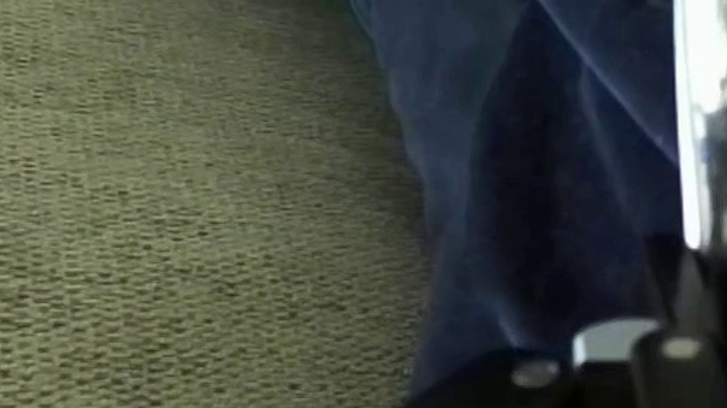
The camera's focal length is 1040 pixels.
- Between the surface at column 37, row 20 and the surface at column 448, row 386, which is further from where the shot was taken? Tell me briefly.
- That would be the surface at column 37, row 20.
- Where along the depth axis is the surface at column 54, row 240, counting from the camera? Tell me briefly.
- Depth: 269 mm.
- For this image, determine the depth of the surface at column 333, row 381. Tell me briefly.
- Somewhere near 262 mm.
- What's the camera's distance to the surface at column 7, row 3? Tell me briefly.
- Roughly 336 mm from the viewpoint.
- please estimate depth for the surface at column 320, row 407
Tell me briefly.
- Around 255 mm.
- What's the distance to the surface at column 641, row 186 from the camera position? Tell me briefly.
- 207 mm.
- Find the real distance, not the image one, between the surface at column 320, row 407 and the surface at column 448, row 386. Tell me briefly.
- That's roughly 141 mm.
